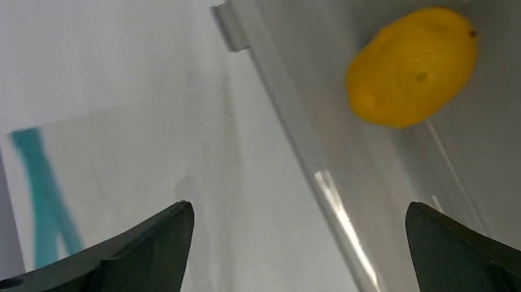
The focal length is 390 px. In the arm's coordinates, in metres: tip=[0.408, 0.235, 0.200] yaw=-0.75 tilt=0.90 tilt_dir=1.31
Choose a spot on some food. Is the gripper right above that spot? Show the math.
Food: pixel (417, 62)
Going straight down, the gripper lands at: (419, 165)
Offset right in the picture: about 0.015 m
Offset up in the picture: about 0.067 m
Picture right, in the arm's axes = (cos(yaw), sin(yaw)) = (cos(-0.75), sin(-0.75)) = (0.732, -0.682)
Picture up, in the arm's axes = (-sin(yaw), cos(yaw)) = (0.682, 0.732)
Move = offset right * picture right + offset up * picture up = 0.015 * (0.732, -0.682) + 0.067 * (0.682, 0.732) = (0.057, 0.039) m
Goal = tip + move = (0.408, 0.235) + (0.057, 0.039) = (0.465, 0.274) m
Distance to move = sqrt(0.057^2 + 0.039^2) = 0.069 m
Lined up (within 0.02 m)? 0.069 >= 0.02, so no
